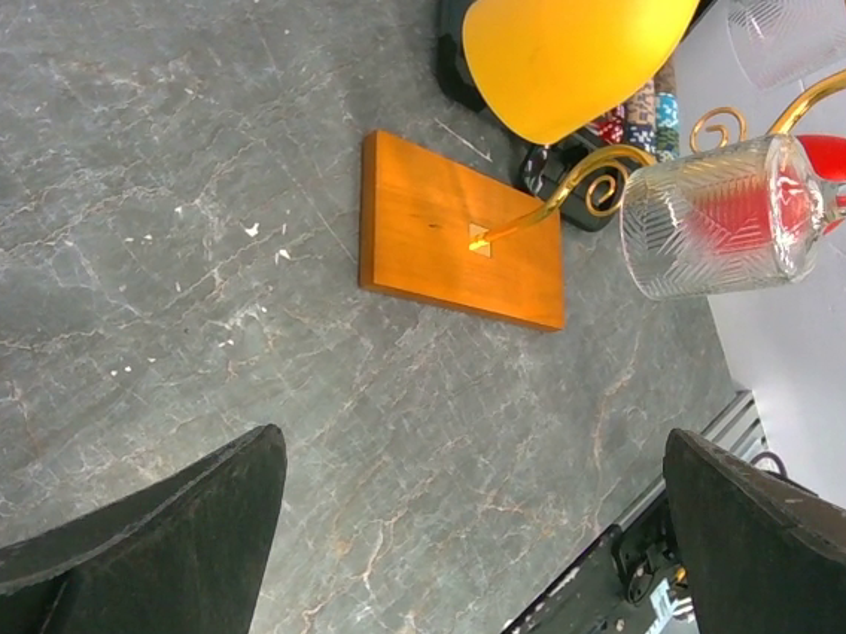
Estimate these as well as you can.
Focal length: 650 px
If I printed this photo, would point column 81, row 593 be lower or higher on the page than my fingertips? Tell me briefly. In the photo, point column 81, row 593 appears lower than the fingertips.
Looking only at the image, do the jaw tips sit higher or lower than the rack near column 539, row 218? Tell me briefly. In the image, the jaw tips appear lower than the rack near column 539, row 218.
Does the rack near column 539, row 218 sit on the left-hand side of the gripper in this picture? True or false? False.
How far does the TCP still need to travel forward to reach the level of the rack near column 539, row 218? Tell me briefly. Approximately 313 millimeters.
